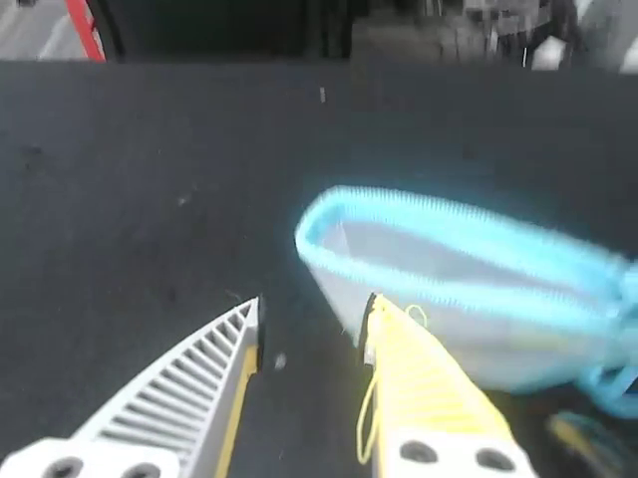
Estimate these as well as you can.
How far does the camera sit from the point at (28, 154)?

About 0.497 metres.

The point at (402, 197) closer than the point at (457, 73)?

Yes.

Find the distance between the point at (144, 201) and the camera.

About 0.455 metres.

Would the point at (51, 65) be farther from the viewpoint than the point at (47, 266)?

Yes.

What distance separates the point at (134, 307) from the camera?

About 0.396 metres.

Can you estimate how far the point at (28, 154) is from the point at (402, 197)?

About 0.404 metres.

